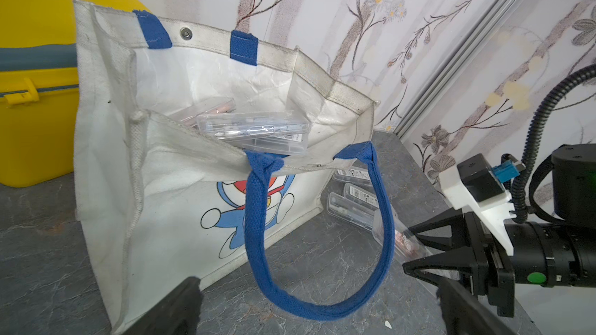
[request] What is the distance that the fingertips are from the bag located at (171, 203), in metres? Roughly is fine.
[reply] 0.16 m
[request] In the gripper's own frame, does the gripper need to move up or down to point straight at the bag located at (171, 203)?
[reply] down
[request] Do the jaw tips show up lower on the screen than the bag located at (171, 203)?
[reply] yes
